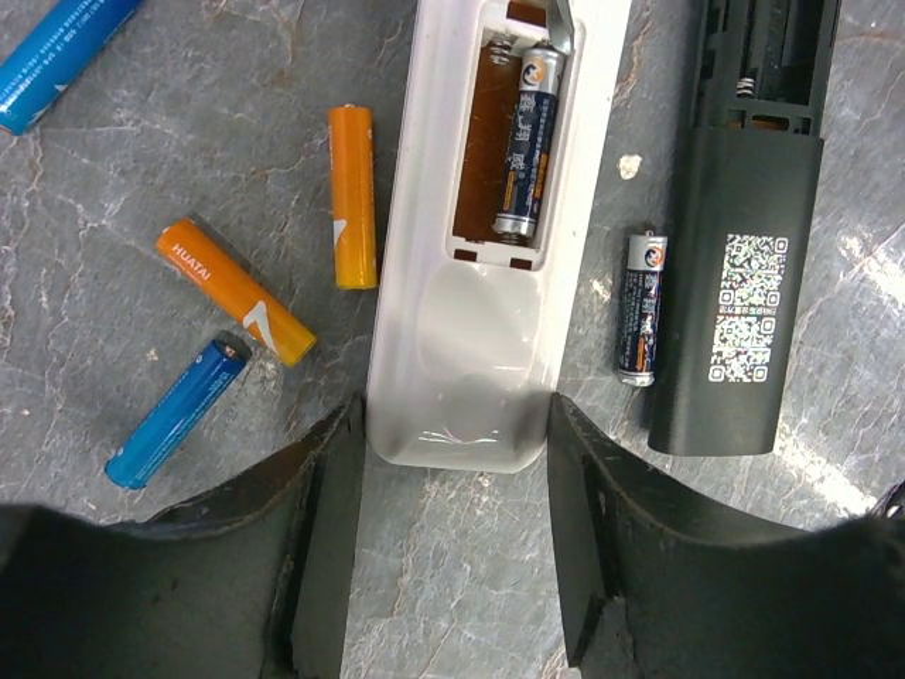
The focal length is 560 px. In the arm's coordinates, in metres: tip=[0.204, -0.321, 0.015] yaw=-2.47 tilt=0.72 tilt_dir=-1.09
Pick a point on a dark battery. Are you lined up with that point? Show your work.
Dark battery: at (639, 310)
Spot straight below the gripper: (452, 413)
Gap right in the image ≈ 0.053 m
Gap up in the image ≈ 0.026 m
Image right, in the arm's axes = (cos(yaw), sin(yaw)) = (cos(-2.47), sin(-2.47)) = (-0.783, -0.622)
Image up, in the arm's axes = (-sin(yaw), cos(yaw)) = (0.622, -0.783)
Move = gap right × image right + gap up × image up = 0.053 × (-0.783, -0.622) + 0.026 × (0.622, -0.783) = (-0.025, -0.053) m
New position = tip + move = (0.204, -0.321) + (-0.025, -0.053) = (0.179, -0.374) m
Distance to move = √((-0.025)² + (-0.053)²) = 0.059 m
Lined up (within 0.02 m)? 0.059 ≥ 0.02, so no
